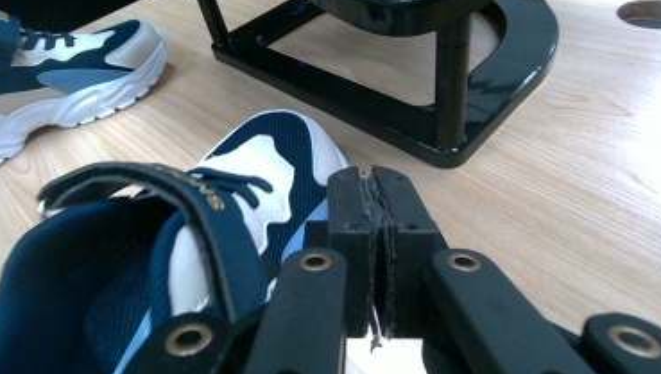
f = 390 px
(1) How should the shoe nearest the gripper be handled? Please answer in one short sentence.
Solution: It should be grasped gently by its strap or the edge of its opening and lifted slowly so that it does not tip.
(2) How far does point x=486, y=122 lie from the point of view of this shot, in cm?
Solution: Approximately 23.4 centimeters.
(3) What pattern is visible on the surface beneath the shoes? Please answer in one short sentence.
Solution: The surface has a light wood-grain pattern.
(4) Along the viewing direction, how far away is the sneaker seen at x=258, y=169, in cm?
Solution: 17.7 centimeters from the camera.
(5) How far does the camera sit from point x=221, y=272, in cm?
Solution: About 9.6 centimeters.
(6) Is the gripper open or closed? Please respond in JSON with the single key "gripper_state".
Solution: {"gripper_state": "closed"}
